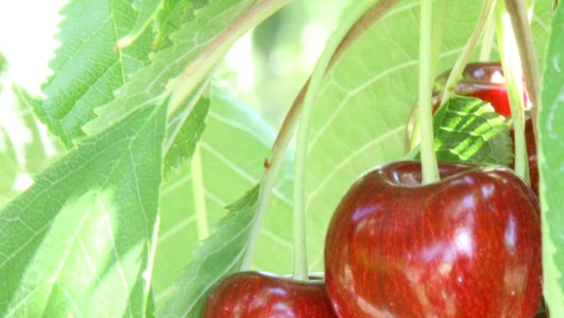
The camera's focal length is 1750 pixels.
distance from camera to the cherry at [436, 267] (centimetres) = 18.5
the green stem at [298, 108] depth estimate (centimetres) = 21.7
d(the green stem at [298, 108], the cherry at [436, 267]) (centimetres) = 4.1
